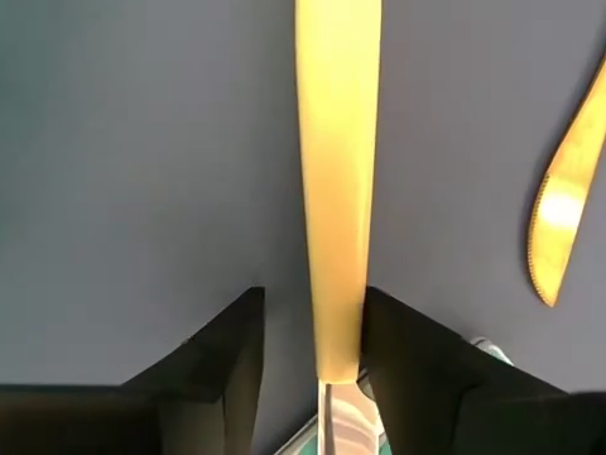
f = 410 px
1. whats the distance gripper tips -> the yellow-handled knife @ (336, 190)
Around 0.034 m.
